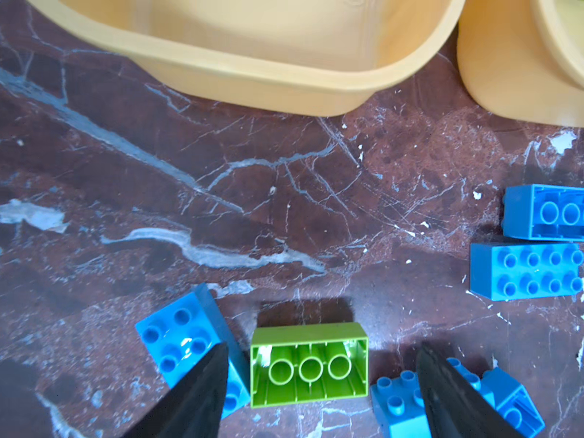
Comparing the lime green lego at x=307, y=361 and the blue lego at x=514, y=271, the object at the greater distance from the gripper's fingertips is the blue lego.
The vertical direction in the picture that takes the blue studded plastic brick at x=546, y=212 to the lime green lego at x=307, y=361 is down.
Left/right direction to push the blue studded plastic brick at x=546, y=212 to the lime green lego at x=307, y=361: left.
